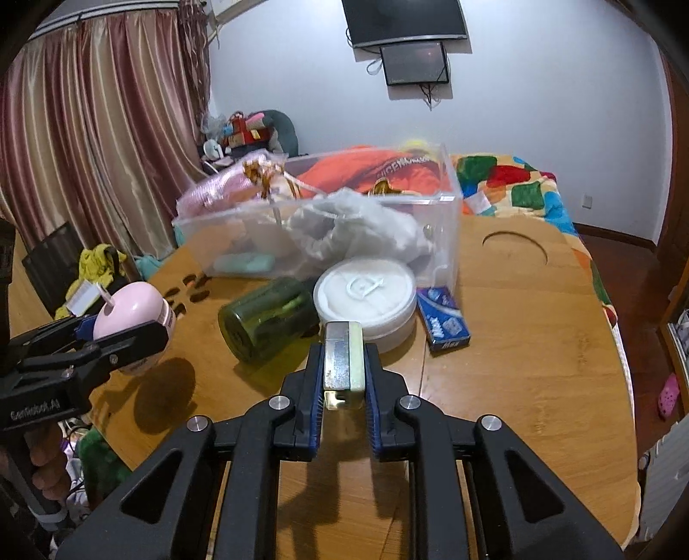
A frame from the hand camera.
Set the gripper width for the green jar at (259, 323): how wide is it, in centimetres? It's about 3.8 centimetres across.
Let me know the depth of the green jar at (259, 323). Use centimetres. Depth: 14.3 centimetres.
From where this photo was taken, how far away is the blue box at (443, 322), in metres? It's 0.159 metres away.
